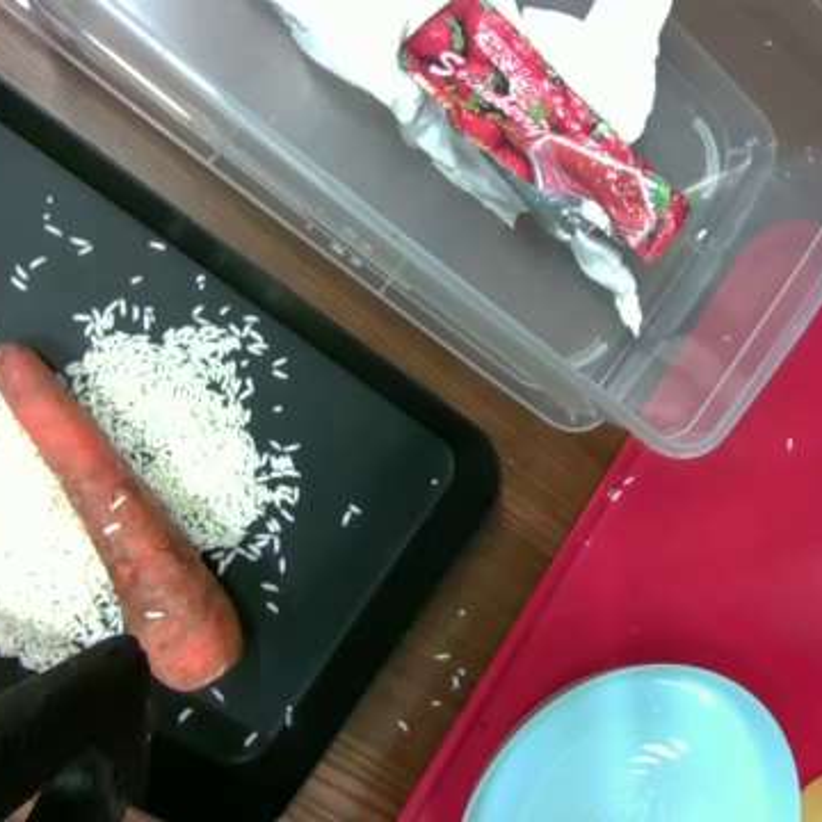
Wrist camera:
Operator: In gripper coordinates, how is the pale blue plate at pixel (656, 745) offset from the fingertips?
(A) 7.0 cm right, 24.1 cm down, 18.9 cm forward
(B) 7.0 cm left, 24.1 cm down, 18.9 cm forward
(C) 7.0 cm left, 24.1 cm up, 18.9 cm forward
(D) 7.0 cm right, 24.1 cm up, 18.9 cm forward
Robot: A
